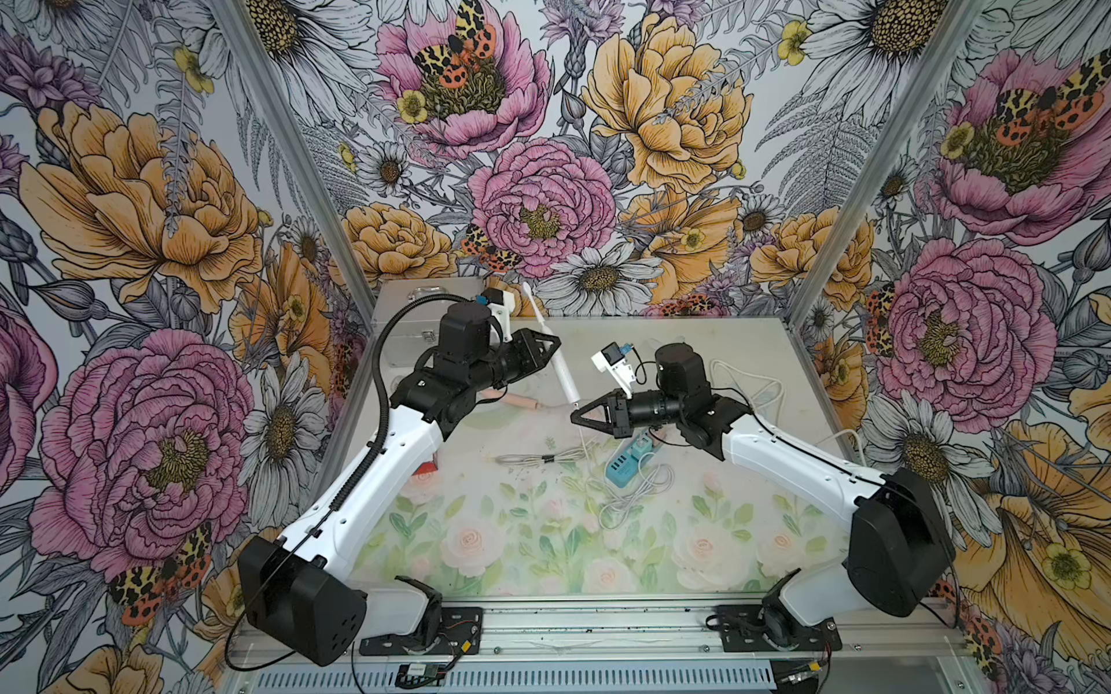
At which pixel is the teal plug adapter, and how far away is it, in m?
(642, 447), 0.900 m
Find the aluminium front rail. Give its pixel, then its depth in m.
(524, 637), 0.763 m
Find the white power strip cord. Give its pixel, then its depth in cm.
(773, 380), 109.2 cm
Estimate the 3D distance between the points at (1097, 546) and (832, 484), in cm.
40.9
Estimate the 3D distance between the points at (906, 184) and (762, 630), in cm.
88.3
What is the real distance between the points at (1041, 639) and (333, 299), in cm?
143.3
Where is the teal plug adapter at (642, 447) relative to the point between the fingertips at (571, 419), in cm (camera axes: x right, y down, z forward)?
14.5, 7.9, 15.8
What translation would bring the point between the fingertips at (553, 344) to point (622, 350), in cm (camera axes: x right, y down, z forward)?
11.2, 1.0, -3.8
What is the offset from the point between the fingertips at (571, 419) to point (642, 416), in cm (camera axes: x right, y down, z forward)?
11.1, -1.1, -5.3
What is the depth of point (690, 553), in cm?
83.8
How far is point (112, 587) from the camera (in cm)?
54.6
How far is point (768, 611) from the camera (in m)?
0.675
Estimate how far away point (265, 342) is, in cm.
82.3
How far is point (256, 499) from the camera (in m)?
0.797
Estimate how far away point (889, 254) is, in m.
0.915
